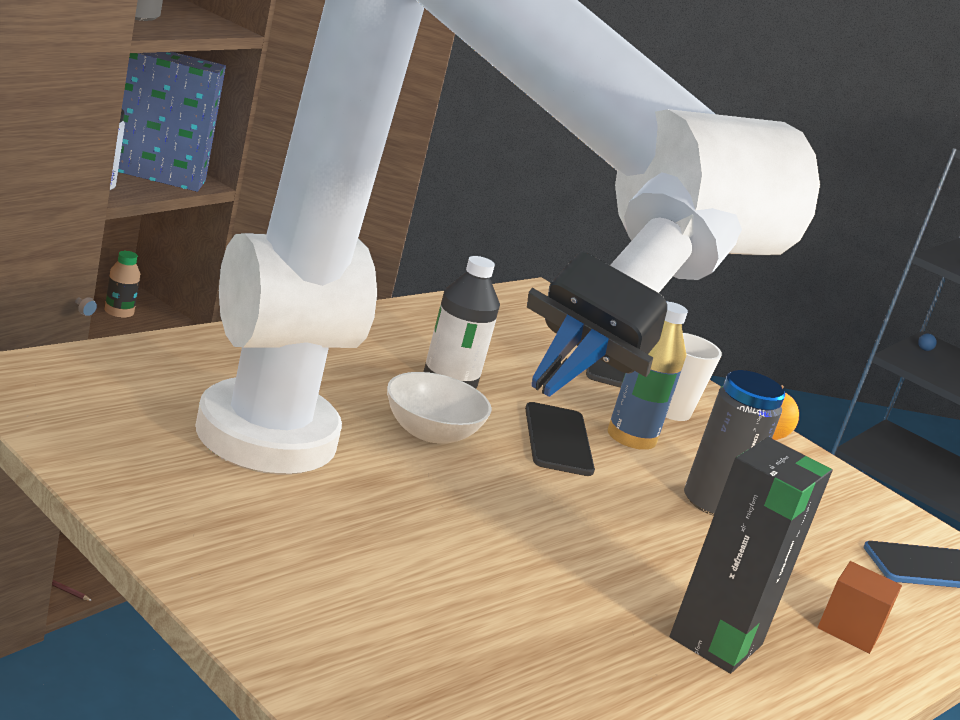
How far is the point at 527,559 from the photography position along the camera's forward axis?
4.511ft

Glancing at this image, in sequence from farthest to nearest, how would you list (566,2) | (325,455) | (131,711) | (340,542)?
(131,711), (325,455), (340,542), (566,2)

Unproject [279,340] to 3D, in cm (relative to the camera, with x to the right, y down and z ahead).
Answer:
(-18.9, -1.8, 135.5)

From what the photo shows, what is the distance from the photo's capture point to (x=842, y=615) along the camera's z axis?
1.376m

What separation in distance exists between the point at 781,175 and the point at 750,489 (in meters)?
0.282

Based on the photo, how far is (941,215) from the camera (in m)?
4.047

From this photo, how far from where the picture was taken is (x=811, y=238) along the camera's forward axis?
4.035 m

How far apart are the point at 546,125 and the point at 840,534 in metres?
2.376

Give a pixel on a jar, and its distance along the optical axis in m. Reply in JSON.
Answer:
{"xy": [732, 433], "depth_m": 1.501}

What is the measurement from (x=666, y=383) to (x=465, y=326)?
23.4cm

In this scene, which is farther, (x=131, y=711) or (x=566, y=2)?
(x=131, y=711)

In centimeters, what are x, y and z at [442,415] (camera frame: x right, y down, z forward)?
(-4.1, 6.1, 158.6)

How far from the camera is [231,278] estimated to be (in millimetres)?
1378

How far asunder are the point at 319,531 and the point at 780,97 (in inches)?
110.91

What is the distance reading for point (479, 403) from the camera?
5.160 feet

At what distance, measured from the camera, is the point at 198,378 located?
1538 millimetres

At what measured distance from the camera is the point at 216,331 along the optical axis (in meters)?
1.650

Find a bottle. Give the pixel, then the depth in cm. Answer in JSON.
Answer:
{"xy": [465, 324], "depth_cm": 162.5}

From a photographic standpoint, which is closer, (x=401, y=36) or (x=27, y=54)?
(x=401, y=36)
